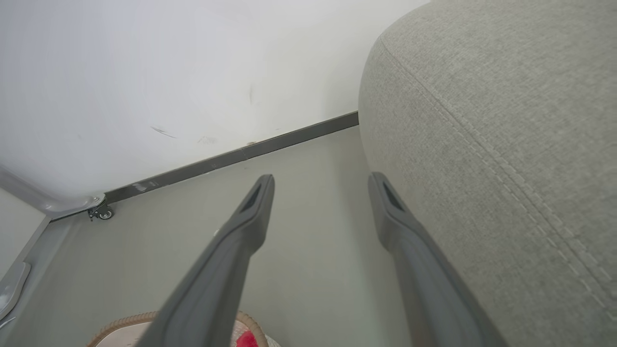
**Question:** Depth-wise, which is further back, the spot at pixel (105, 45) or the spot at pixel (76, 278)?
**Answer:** The spot at pixel (76, 278).

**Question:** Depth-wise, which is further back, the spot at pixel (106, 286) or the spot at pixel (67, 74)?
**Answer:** The spot at pixel (106, 286).

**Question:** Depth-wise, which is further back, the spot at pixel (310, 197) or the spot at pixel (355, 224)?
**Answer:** The spot at pixel (310, 197).

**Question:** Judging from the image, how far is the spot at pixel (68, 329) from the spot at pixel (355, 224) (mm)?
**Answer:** 720 millimetres.

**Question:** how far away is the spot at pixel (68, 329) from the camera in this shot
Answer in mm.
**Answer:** 524 millimetres.

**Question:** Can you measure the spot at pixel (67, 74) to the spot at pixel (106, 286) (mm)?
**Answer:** 509 millimetres.

